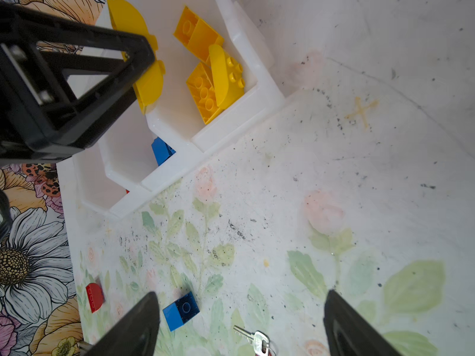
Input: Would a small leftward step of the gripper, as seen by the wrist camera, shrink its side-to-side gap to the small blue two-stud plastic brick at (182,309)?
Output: yes
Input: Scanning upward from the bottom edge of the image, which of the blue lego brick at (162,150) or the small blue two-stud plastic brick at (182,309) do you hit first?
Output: the small blue two-stud plastic brick
